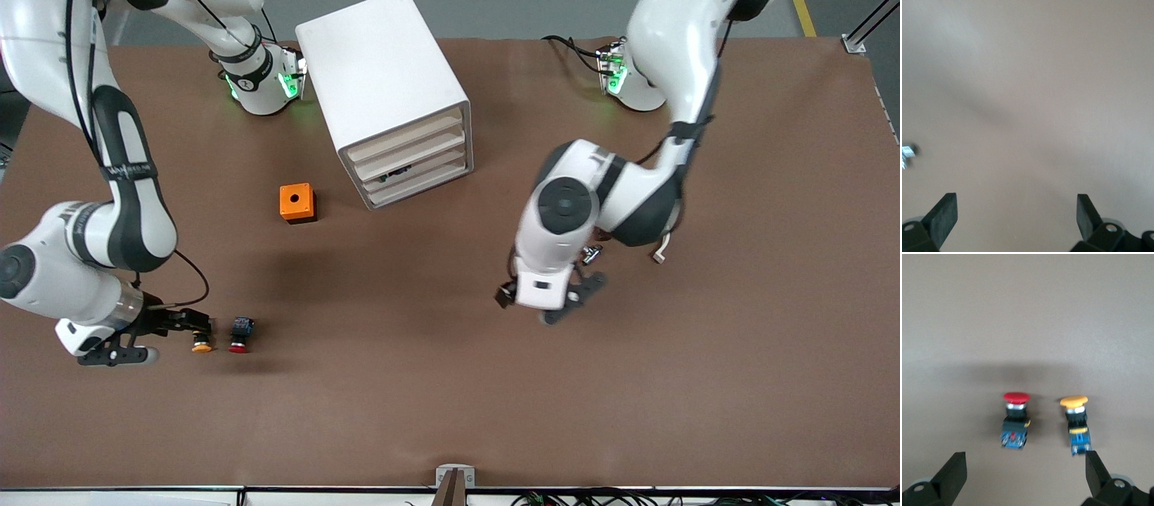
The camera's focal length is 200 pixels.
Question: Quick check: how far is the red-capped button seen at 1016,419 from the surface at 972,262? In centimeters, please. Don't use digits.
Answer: twenty-four centimetres

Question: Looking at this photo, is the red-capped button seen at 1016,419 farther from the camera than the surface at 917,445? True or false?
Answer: false

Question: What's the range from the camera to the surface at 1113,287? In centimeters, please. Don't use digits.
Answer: twenty-eight centimetres

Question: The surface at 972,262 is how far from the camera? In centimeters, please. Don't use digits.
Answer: thirty-one centimetres

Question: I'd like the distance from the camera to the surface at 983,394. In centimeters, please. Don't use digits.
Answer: thirty-two centimetres

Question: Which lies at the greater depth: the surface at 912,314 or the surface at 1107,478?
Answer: the surface at 912,314

